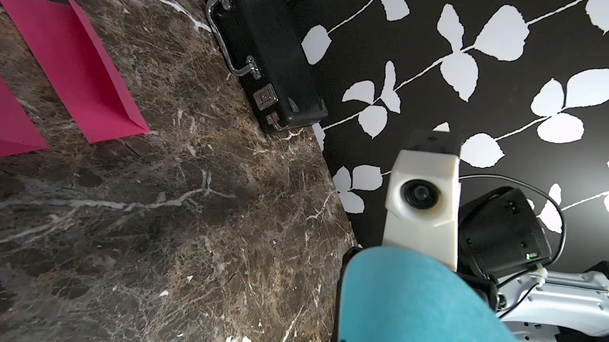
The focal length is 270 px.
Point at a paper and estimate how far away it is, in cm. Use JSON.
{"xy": [55, 28], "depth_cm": 22.8}
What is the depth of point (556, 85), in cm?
57.0
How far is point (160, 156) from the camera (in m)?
0.28
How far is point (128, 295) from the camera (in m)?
0.22
